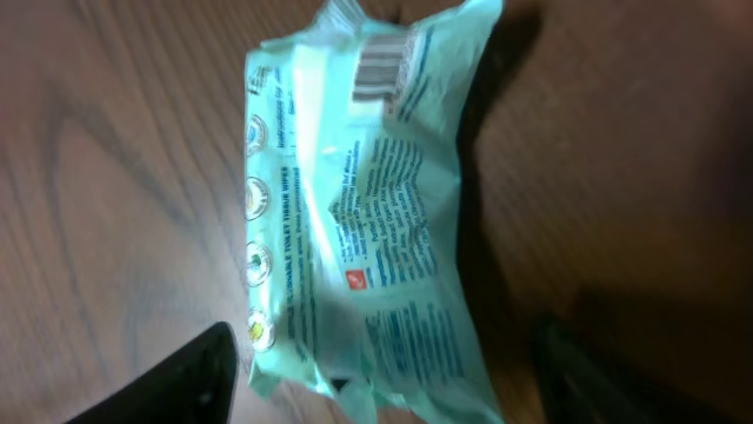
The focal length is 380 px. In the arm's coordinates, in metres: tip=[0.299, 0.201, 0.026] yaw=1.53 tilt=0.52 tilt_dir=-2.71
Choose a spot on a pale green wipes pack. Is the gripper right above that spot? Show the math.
Pale green wipes pack: at (361, 331)
Where the gripper would land: (372, 350)
Offset right in the picture: about -0.002 m
Offset up in the picture: about 0.006 m
Picture right, in the arm's axes = (cos(yaw), sin(yaw)) = (cos(1.53), sin(1.53)) = (0.041, 0.999)
Picture up, in the arm's axes = (-sin(yaw), cos(yaw)) = (-0.999, 0.041)
Move = offset right * picture right + offset up * picture up = -0.002 * (0.041, 0.999) + 0.006 * (-0.999, 0.041) = (-0.006, -0.002) m
Goal = tip + move = (0.299, 0.201) + (-0.006, -0.002) = (0.293, 0.199) m
Distance to move = sqrt((-0.006)^2 + (-0.002)^2) = 0.006 m
Lined up (within 0.02 m)? 0.006 < 0.02, so yes
